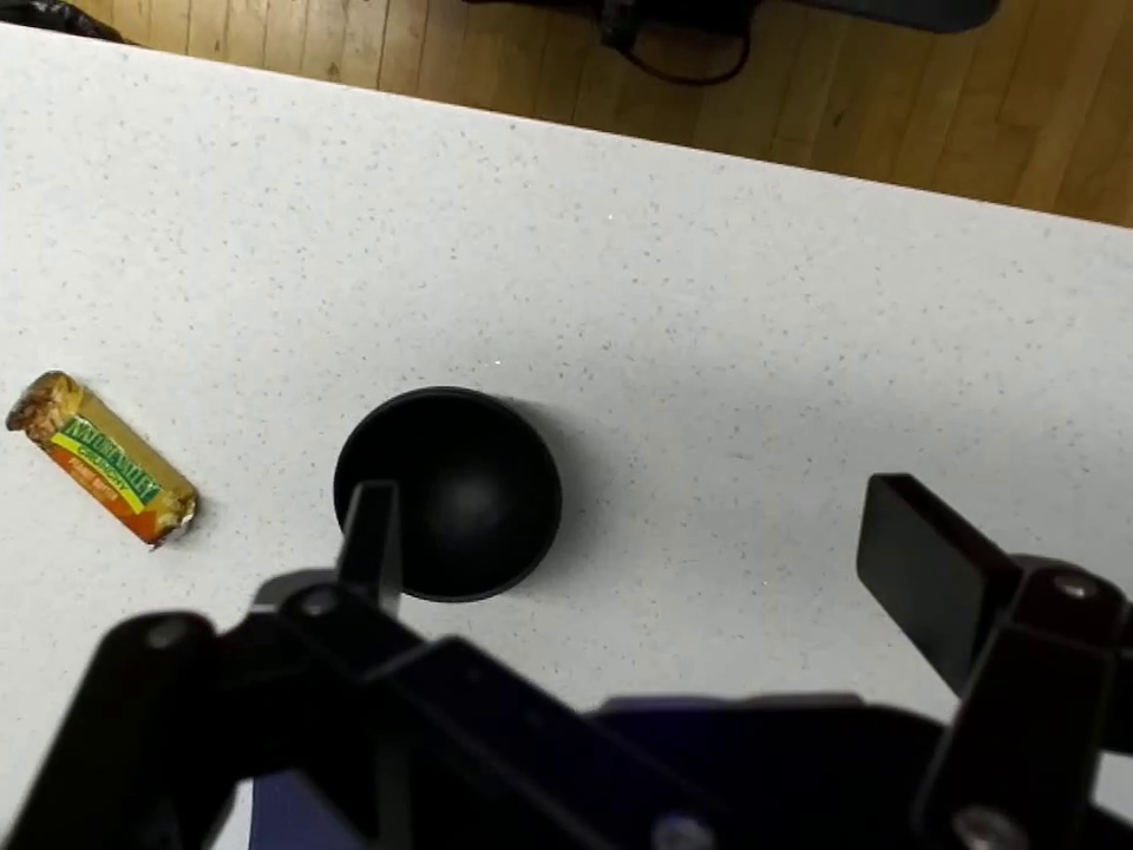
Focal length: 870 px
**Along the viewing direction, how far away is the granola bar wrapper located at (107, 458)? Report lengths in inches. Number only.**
20.0

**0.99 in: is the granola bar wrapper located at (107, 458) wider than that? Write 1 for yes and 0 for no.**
1

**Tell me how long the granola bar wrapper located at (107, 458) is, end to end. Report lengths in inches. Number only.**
4.8

